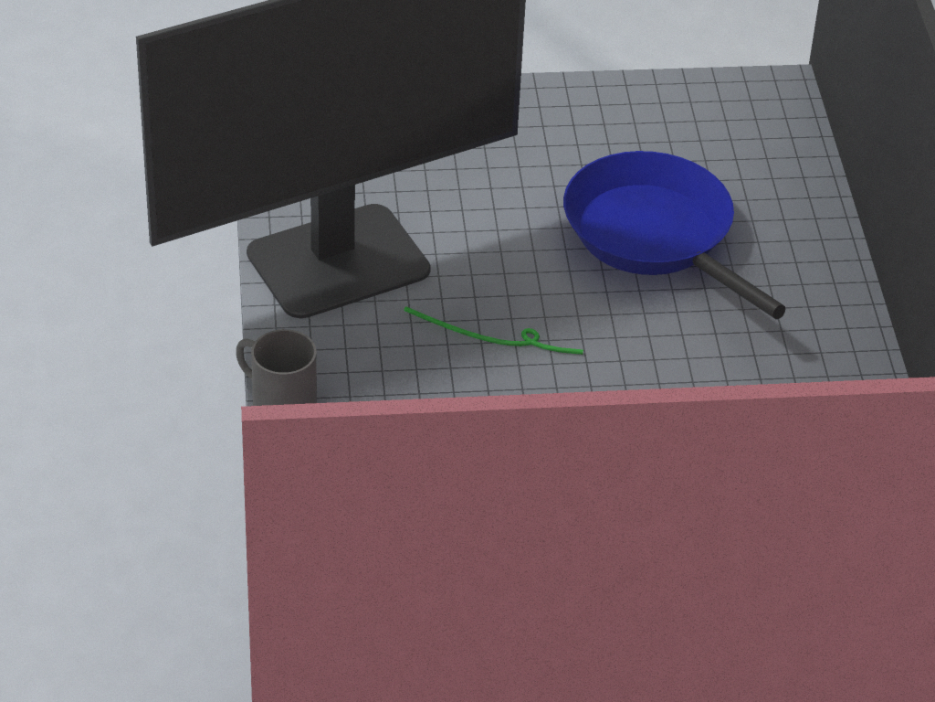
The monitor @ (320, 127) — depth?
A. 11 feet
B. 18 feet
C. 45 feet
D. 28 feet
A. 11 feet
Pixel (531, 70) — depth?
A. 17 feet
B. 35 feet
C. 72 feet
D. 149 feet
A. 17 feet
The mug @ (280, 367) — depth?
A. 8 feet
B. 16 feet
C. 11 feet
C. 11 feet
The pan @ (656, 218) — depth?
A. 23 feet
B. 45 feet
C. 86 feet
D. 12 feet
D. 12 feet
